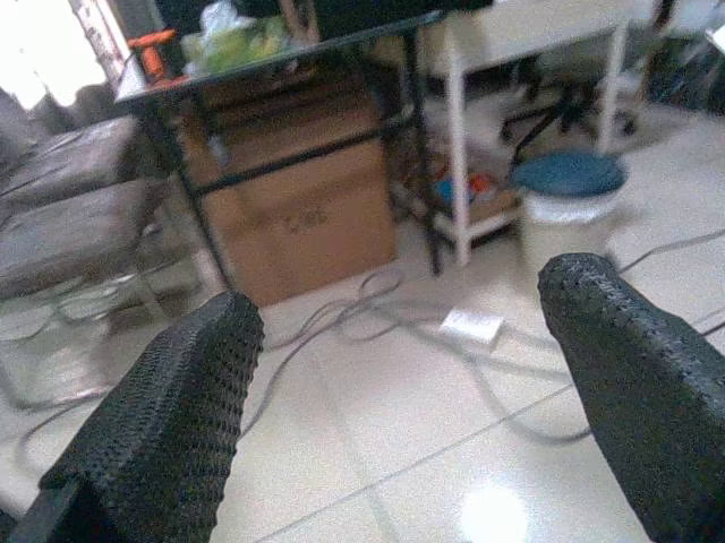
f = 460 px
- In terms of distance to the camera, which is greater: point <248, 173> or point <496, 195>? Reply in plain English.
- Point <496, 195> lies farther out.
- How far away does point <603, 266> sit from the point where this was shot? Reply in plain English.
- About 86 millimetres from the camera.
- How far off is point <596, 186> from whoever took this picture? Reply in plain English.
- The camera is 1038 millimetres from point <596, 186>.
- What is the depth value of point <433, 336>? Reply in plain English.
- Around 1168 millimetres.
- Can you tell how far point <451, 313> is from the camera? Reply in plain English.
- It's 1169 millimetres away.
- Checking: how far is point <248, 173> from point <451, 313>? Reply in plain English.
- Just about 595 millimetres.
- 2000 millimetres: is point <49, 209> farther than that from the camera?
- No
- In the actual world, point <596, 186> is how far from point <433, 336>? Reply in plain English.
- roughly 517 millimetres
